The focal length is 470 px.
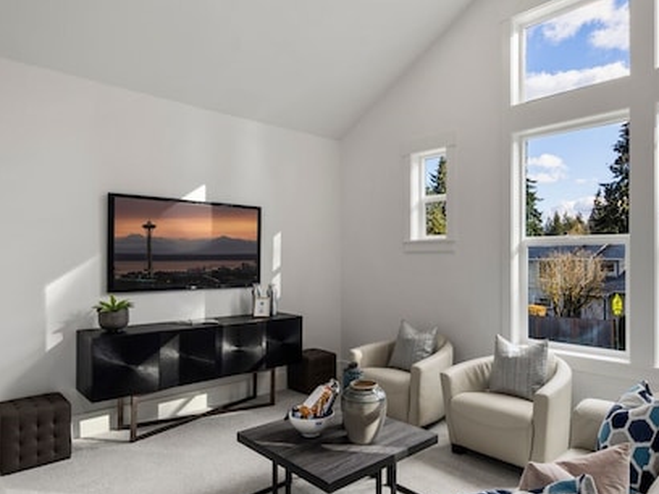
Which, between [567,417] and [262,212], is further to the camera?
[262,212]

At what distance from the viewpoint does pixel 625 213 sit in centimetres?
335

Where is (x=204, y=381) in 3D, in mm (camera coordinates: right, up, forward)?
(-1062, -1161, 4084)

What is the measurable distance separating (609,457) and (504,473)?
66.9 inches

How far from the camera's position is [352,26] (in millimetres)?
4078

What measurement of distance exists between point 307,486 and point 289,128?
3517 millimetres

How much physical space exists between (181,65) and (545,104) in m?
2.93

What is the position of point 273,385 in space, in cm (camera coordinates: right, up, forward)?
(-51, -130, 442)

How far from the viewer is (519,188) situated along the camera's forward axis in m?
3.93

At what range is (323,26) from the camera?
158 inches

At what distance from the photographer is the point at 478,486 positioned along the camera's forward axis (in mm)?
2731

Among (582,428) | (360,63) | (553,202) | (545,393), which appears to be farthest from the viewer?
(360,63)

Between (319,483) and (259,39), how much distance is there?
3.37 m

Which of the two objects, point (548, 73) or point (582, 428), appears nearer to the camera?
point (582, 428)

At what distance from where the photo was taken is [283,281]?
196 inches

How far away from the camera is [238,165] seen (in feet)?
15.4

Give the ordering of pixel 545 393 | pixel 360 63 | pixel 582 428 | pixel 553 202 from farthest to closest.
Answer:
pixel 360 63 → pixel 553 202 → pixel 545 393 → pixel 582 428

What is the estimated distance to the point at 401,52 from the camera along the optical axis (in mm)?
4515

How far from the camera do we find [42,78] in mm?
3630

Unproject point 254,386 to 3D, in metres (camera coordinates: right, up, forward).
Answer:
(-0.72, -1.35, 4.57)

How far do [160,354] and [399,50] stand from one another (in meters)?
3.40

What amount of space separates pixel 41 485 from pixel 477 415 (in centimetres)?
274

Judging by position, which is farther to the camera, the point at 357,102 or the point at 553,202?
the point at 357,102
